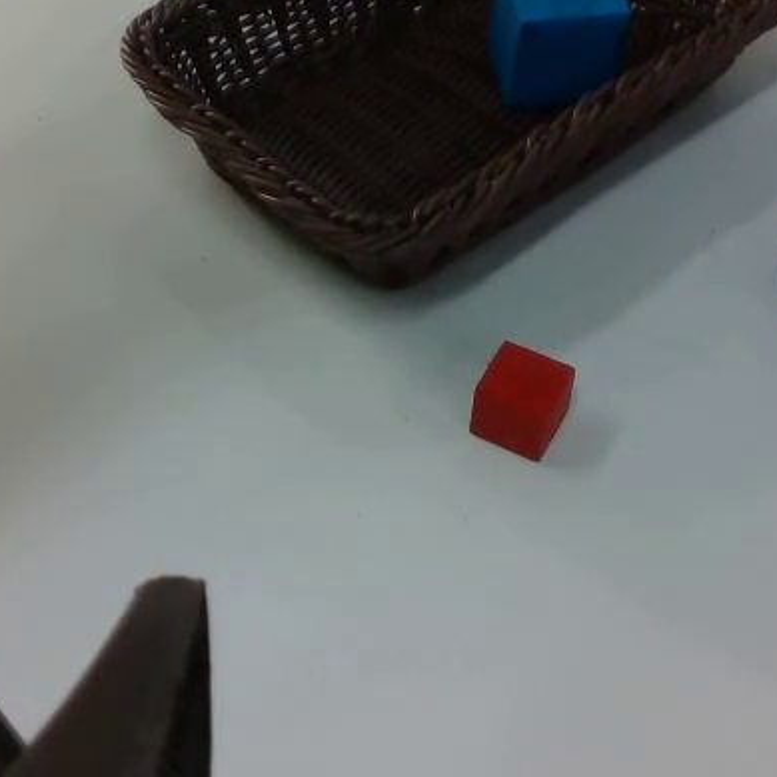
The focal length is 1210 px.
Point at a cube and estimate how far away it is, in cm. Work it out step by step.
Position in the image: (558, 20)
Endpoints: (488, 28), (630, 28)
Apparent size = 630 - 488 = 142 px
True size: about 6.8 cm
Depth = focal length * true size / apparent size = 1210 * 6.8 / 142 = 57.9 cm
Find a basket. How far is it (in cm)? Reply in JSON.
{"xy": [282, 116], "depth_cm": 59.9}
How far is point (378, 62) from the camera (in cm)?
62.3
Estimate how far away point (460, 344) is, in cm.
50.9
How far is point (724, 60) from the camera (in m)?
0.559
